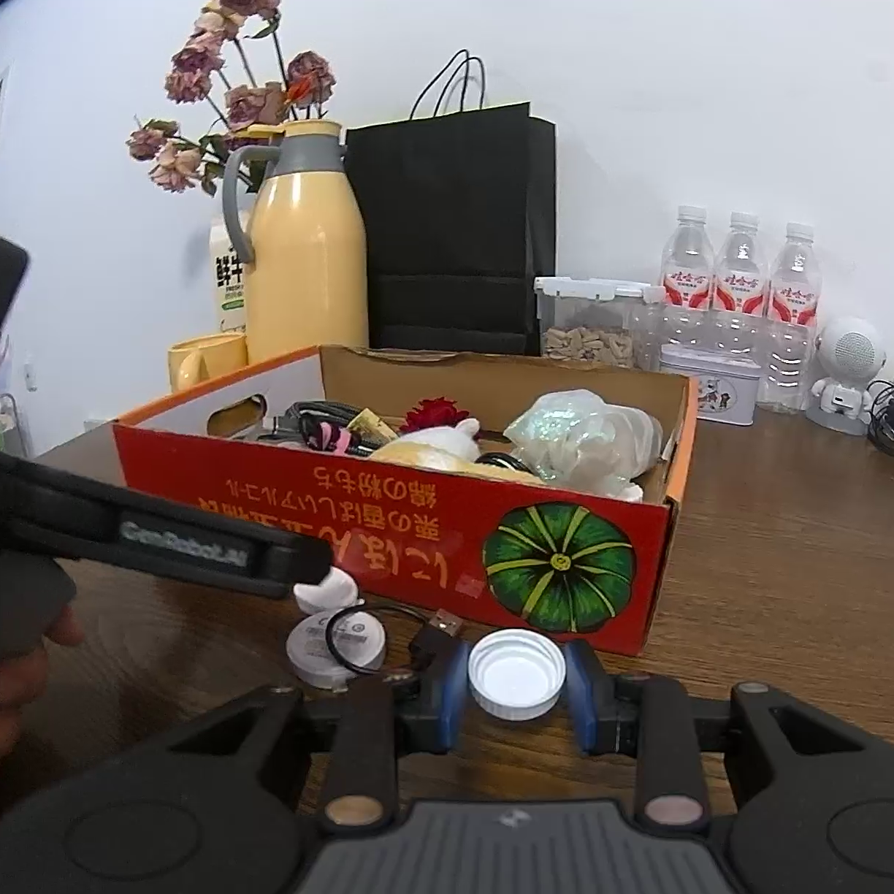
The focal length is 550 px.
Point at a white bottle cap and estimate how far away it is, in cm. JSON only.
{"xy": [516, 665], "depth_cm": 12.8}
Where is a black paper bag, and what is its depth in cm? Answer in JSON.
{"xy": [454, 230], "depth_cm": 53.4}
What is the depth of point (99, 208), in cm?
78.5
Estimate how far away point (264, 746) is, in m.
0.068
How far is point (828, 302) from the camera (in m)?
0.532
